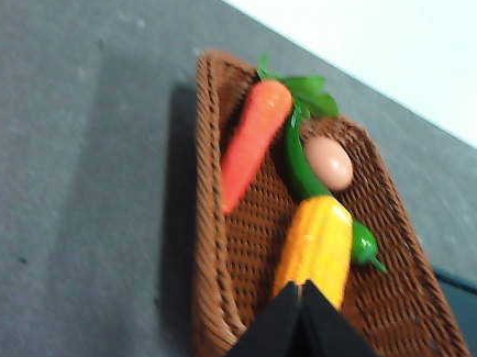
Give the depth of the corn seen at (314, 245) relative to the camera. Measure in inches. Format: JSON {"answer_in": 13.0}
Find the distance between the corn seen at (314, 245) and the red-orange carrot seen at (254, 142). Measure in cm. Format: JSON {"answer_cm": 10.1}
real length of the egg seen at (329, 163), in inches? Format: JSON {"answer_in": 2.2}
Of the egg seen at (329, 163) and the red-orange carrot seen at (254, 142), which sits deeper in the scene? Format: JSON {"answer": "egg"}
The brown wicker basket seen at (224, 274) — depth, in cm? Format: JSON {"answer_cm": 24.9}
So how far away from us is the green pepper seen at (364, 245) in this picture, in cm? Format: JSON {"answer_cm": 39.2}
